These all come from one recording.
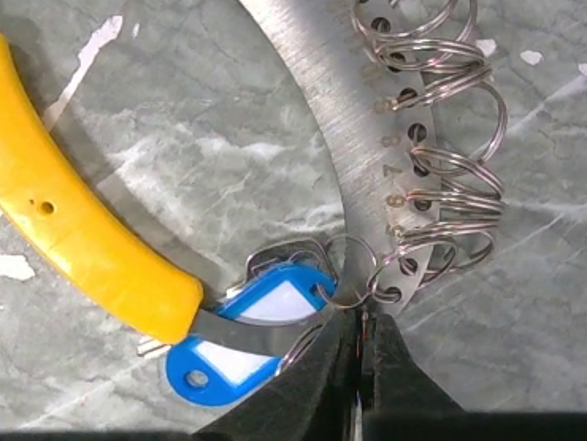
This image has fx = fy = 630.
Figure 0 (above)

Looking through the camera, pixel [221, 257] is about 0.154 m away.
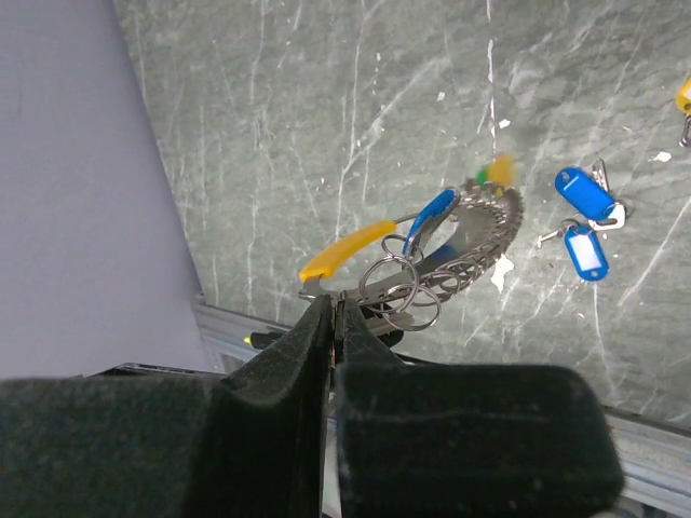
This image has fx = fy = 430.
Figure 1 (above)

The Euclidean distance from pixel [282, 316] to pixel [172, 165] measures 0.280 m.
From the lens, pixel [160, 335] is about 0.714 m away.
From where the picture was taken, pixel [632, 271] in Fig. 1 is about 0.327 m away.
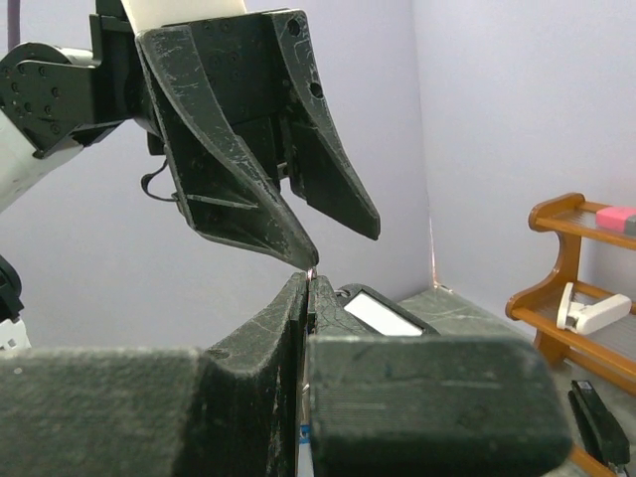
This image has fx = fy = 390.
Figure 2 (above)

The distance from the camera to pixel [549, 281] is 0.602 m.
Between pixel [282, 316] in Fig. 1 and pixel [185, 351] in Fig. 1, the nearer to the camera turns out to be pixel [282, 316] in Fig. 1.
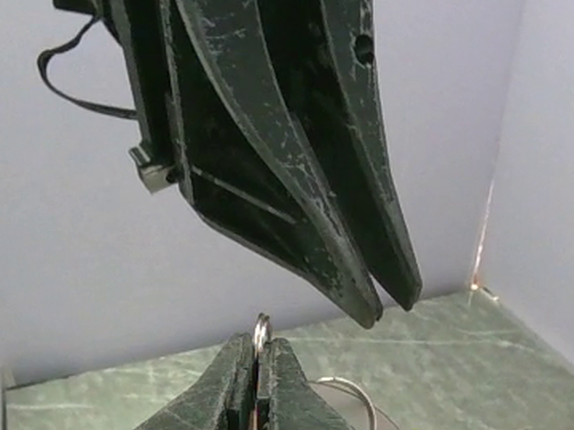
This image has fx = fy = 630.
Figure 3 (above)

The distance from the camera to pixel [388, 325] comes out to 0.909 m.
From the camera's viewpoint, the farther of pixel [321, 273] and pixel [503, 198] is pixel [503, 198].
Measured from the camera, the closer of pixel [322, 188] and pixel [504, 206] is pixel [322, 188].
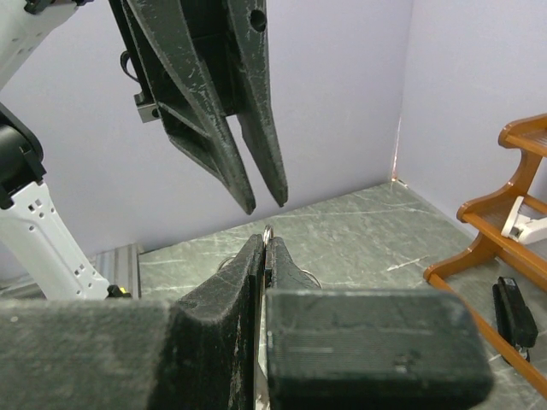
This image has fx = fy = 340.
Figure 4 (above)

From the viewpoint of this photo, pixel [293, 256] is 0.739 m away.
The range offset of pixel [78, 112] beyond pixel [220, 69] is 0.448 m.
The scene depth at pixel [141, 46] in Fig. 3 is 0.193 m.
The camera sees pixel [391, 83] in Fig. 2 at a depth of 0.830 m.
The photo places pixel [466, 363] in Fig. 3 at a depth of 0.836 m.
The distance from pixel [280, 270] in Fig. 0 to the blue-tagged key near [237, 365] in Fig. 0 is 0.028 m.
